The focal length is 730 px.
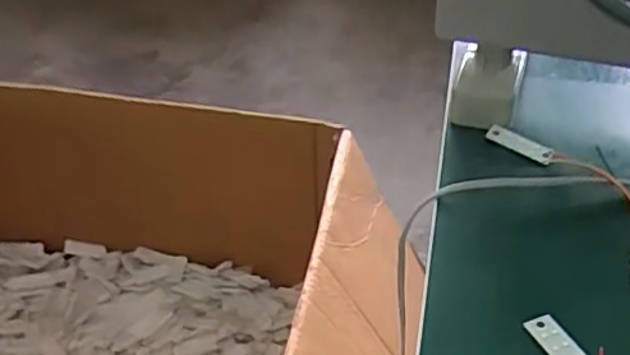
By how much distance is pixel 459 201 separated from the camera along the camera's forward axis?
0.44 m

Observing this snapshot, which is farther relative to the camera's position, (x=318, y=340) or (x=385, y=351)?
(x=385, y=351)

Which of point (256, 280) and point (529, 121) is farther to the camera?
point (256, 280)

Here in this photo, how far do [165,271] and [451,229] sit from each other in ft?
2.47

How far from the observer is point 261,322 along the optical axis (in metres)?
1.07

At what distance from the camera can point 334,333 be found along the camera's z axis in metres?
0.70

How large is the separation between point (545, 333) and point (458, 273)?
0.07 meters

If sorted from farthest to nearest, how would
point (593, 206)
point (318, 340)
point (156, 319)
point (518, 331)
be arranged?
point (156, 319) → point (318, 340) → point (593, 206) → point (518, 331)

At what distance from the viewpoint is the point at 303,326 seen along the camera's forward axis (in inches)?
26.13

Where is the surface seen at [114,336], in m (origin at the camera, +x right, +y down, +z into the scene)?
(-0.277, 0.224, 1.034)

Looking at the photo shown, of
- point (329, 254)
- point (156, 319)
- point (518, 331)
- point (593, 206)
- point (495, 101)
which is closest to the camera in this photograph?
point (518, 331)

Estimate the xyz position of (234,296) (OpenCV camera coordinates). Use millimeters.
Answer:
(-118, 180, 1093)

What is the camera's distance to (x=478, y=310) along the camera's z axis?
1.287 feet

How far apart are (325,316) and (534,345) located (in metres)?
0.36

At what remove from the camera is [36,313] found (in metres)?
1.09

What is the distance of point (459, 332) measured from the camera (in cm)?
38.8

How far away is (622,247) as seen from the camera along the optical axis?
404 millimetres

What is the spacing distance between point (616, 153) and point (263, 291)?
29.03 inches

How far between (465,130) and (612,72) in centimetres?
13.7

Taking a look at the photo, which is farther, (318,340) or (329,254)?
(329,254)

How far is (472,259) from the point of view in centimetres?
41.7

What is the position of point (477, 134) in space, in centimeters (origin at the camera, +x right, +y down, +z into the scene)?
(10.9, -2.8, 48.6)

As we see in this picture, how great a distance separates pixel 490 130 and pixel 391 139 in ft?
3.84
